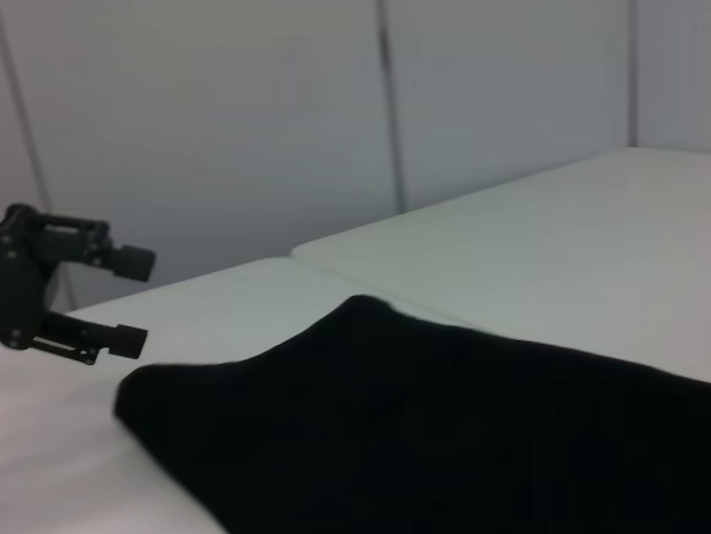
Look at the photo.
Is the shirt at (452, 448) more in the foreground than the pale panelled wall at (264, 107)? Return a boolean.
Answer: true
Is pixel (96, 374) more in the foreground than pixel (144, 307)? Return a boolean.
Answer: true
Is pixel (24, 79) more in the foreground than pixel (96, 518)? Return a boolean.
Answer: false
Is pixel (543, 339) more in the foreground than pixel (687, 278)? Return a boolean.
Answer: true
